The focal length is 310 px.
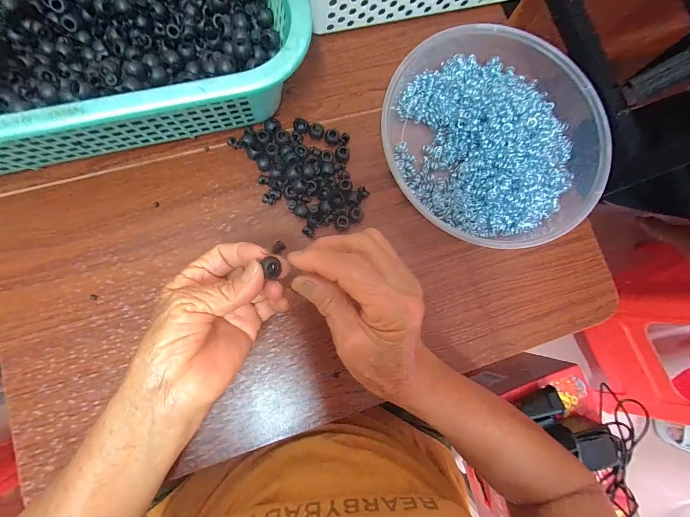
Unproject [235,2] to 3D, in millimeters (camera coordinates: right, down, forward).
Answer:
(-93, -217, 262)

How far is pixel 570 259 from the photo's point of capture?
1.078ft

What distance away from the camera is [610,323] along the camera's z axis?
2.560 ft

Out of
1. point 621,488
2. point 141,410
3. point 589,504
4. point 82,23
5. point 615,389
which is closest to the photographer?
point 141,410

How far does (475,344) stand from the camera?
1.019 feet

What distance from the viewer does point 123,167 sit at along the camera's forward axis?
0.30 metres

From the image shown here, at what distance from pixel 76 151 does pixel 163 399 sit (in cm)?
23.4

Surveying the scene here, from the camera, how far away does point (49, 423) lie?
0.852ft

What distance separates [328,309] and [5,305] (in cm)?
29.7

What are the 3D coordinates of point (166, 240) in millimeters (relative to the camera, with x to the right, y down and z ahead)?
(-170, -17, 295)

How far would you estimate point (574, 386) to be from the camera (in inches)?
19.35

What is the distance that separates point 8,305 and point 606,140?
1.887ft

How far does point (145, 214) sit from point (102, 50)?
0.498 ft

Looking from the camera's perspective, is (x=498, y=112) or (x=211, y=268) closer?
(x=211, y=268)

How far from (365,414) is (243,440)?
0.14 metres

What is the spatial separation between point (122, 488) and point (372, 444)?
0.21 meters

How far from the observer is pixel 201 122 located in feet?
0.90

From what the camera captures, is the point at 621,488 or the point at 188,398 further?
the point at 621,488

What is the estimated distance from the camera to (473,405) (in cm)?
22.9

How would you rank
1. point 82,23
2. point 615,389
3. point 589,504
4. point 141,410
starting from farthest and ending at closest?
point 615,389 → point 82,23 → point 589,504 → point 141,410

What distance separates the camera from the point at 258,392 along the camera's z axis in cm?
28.4

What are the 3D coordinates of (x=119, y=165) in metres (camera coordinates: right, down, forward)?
(-0.216, -0.089, 0.298)

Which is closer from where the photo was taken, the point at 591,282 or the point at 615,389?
the point at 591,282
